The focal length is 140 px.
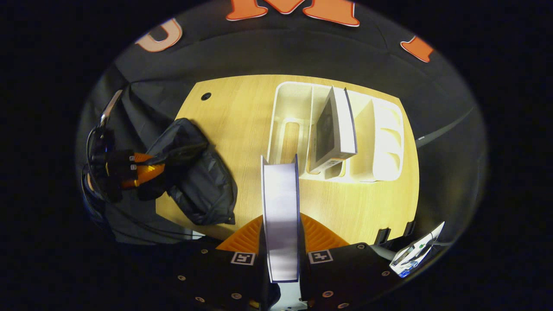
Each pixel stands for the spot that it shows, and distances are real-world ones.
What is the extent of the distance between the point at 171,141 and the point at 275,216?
506 millimetres

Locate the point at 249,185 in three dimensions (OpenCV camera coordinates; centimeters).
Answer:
(-8.8, 9.6, 42.5)

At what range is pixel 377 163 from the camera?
260 mm

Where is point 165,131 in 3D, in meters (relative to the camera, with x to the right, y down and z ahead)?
(-0.459, -0.124, 0.420)

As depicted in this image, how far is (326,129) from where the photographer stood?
0.28 meters

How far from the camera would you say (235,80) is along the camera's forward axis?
0.55 meters

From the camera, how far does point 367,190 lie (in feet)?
1.25

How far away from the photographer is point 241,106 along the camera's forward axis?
1.659 feet

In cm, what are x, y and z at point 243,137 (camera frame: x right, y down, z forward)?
(-12.0, -8.6, 47.0)

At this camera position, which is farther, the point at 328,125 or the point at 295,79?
the point at 295,79

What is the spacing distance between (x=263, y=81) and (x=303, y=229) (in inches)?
25.16

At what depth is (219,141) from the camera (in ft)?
1.56

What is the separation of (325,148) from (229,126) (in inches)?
14.46

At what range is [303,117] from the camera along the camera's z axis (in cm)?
43.4

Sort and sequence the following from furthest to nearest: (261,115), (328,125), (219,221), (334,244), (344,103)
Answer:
(261,115) > (219,221) > (328,125) > (344,103) > (334,244)

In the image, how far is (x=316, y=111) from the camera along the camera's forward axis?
0.39 meters

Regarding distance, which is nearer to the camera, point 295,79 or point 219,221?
point 219,221

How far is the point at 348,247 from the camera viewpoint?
0.06 m

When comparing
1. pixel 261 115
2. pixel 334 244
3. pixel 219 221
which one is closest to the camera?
pixel 334 244

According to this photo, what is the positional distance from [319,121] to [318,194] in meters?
0.24

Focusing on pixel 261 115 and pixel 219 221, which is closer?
pixel 219 221

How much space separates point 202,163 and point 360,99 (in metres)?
0.53

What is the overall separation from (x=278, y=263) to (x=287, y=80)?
0.67 metres
